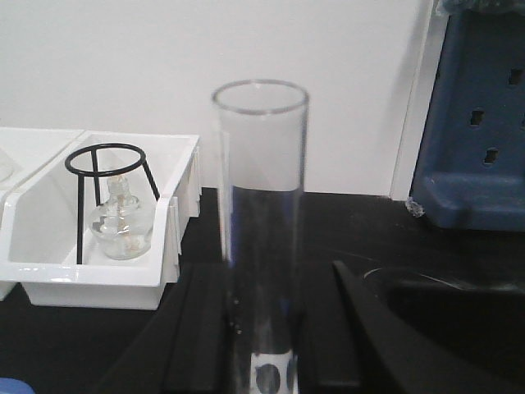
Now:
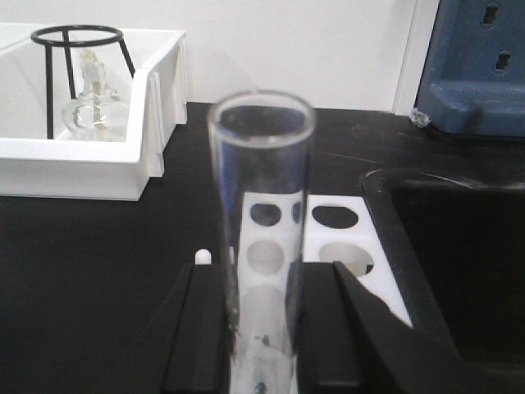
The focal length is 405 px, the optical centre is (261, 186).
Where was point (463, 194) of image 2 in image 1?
[454, 296]
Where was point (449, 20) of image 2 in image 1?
[438, 123]
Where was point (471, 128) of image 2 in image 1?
[461, 224]
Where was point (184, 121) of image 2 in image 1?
[197, 214]
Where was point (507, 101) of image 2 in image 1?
[495, 196]
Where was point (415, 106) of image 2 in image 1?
[410, 194]
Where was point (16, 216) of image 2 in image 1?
[50, 329]
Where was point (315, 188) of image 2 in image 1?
hidden
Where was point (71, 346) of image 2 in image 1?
out of view
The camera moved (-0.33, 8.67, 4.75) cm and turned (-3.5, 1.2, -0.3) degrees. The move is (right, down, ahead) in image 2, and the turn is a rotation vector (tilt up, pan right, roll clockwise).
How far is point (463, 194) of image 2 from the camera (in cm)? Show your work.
Match in image 1: (454, 296)
Lens distortion: small
Without the rotation = (454, 296) rotated by (3.5, -1.2, 0.3) degrees = (440, 270)
Shift in y = 270 - 194 = 76 px
Pixels from centre = 270 - 186 = 84 px
Depth = (focal length · move down - pixels from centre · move ahead) / shift = (405 · 8.67 - 84 · 4.75) / 76 = (3511.35 - 399) / 76 = 3112.35 / 76 = 41.0 cm
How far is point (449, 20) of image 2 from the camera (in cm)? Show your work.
Match in image 1: (438, 123)
Lens distortion: small
Without the rotation = (438, 123) rotated by (3.5, -1.2, 0.3) degrees = (430, 99)
Shift in y = 99 - 20 = 79 px
Pixels from centre = 99 - 186 = -87 px
Depth = (focal length · move down - pixels from centre · move ahead) / shift = (405 · 8.67 - (-87) · 4.75) / 79 = (3511.35 - (-413.25)) / 79 = 3924.6 / 79 = 49.7 cm
